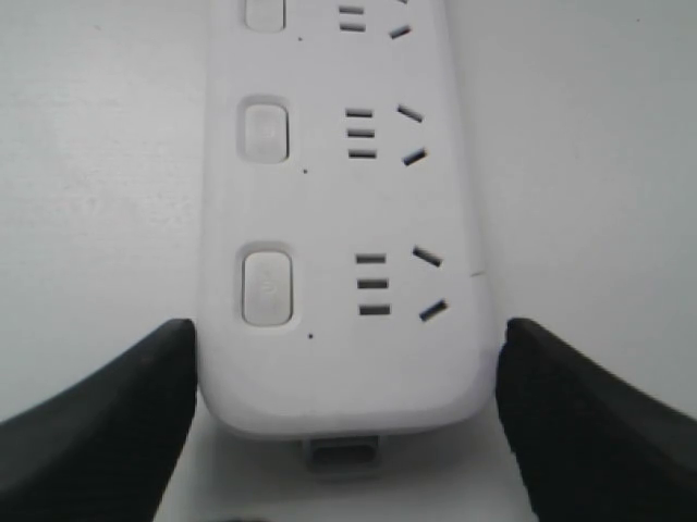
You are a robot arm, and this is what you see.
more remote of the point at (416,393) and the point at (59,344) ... The point at (59,344).
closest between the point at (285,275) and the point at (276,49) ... The point at (285,275).
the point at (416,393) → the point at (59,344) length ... 9 centimetres.
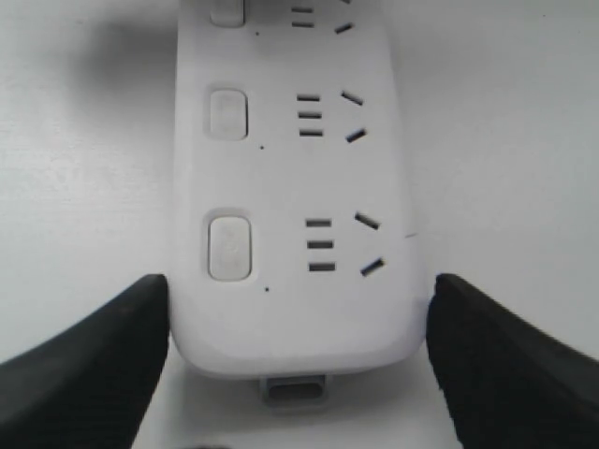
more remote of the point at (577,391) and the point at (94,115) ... The point at (94,115).
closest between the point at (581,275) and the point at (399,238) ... The point at (399,238).
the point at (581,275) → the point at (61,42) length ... 21 centimetres.
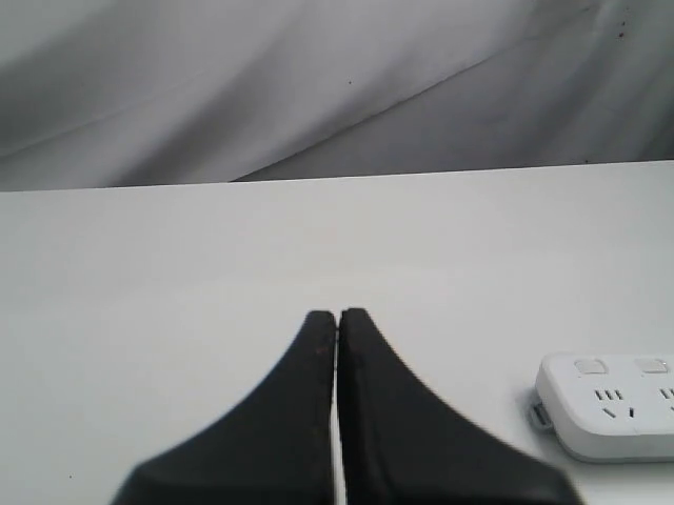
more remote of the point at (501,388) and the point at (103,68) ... The point at (103,68).
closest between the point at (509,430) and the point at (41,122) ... The point at (509,430).
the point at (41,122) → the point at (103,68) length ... 13 centimetres.
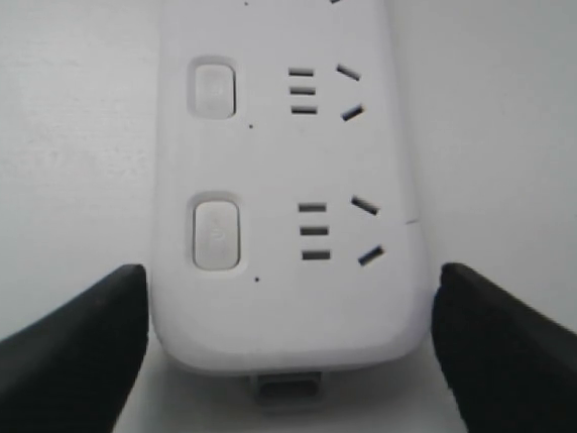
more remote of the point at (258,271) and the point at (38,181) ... The point at (38,181).
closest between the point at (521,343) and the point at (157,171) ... The point at (521,343).
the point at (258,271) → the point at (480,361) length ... 5 centimetres.
